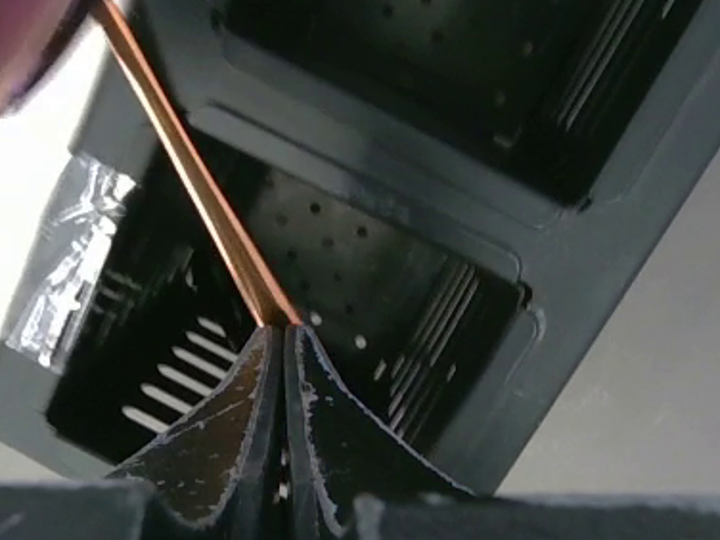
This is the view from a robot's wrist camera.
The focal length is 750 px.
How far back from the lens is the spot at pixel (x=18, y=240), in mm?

149

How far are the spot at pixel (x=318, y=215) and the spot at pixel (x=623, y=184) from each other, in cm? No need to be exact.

13

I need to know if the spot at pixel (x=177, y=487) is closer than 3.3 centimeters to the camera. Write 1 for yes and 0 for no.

0

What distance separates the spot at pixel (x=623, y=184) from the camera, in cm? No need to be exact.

14

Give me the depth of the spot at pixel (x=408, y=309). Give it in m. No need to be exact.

0.26

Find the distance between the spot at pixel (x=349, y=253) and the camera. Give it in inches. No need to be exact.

10

